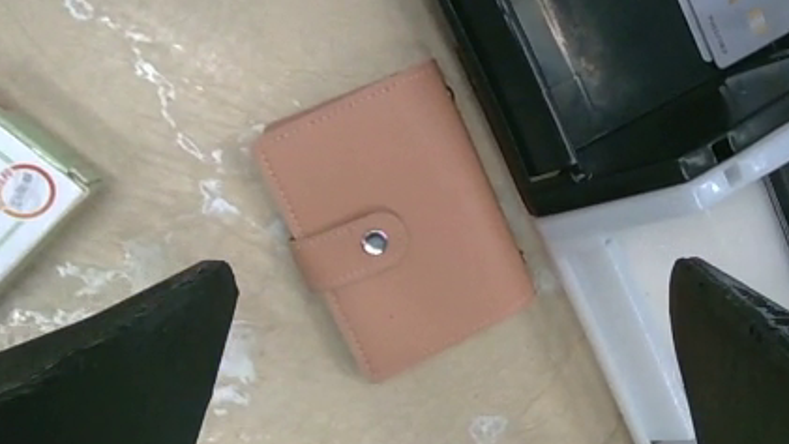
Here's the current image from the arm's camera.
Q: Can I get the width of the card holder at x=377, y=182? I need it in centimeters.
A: 7.8 cm
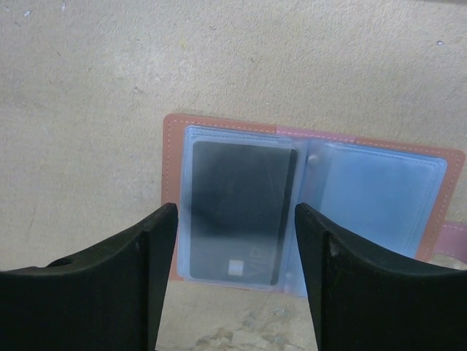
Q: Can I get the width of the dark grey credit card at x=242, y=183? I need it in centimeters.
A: 5.6 cm
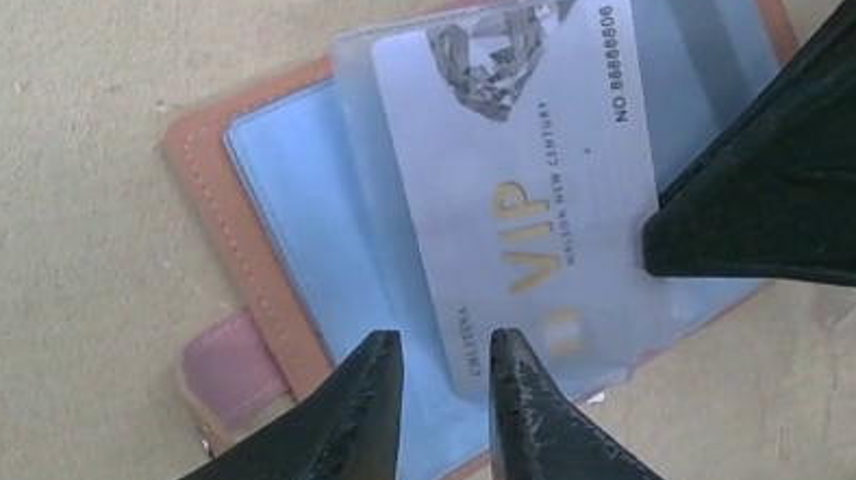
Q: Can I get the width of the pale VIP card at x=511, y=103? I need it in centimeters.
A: 5.5 cm
